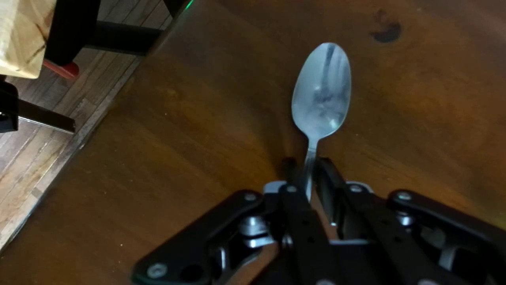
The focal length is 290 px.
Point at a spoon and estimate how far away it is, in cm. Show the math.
Location: (322, 91)
Endpoints: (292, 113), (339, 126)
Size in the image = √((339 - 292)² + (126 - 113)²) = 49 px
Actual size ≈ 2.9 cm
Distance from the camera = focal length · actual size / size in the image = 290 · 2.9 / 49 = 17.2 cm
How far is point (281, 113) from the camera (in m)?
0.18
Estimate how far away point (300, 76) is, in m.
0.17
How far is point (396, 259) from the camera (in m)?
0.08
